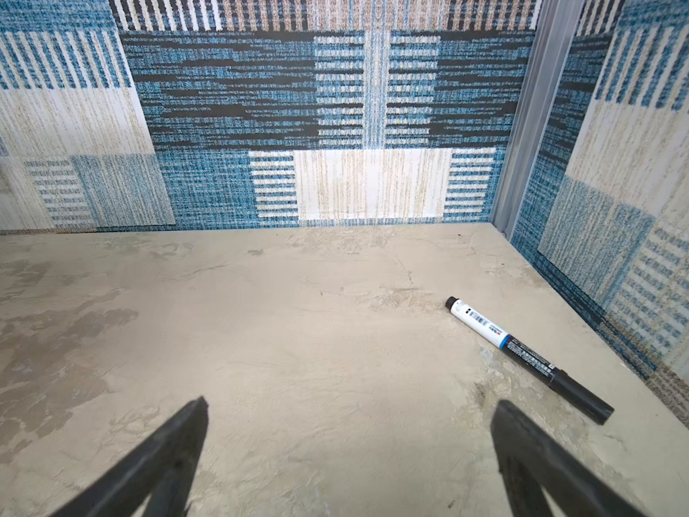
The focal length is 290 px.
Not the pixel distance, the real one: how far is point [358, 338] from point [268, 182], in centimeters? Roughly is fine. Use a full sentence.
Measured point to point, point [358, 338] and point [268, 182] are 30 centimeters apart.
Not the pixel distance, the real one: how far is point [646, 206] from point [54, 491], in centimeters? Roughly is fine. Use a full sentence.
Measured point to point, point [646, 206] and point [54, 491] are 52 centimeters apart.
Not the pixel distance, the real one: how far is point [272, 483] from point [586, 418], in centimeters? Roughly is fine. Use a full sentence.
Measured point to point, point [272, 483] and point [586, 418] are 23 centimeters apart.
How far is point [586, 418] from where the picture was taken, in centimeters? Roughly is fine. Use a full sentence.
Measured from the camera, point [586, 418] is 22 centimeters away.
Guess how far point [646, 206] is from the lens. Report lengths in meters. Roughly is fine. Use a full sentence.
The camera is separated from point [646, 206] by 0.28 meters.
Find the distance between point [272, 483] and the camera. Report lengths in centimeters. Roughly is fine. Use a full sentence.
Relative to the camera, point [272, 483] sits at a depth of 19 centimeters.
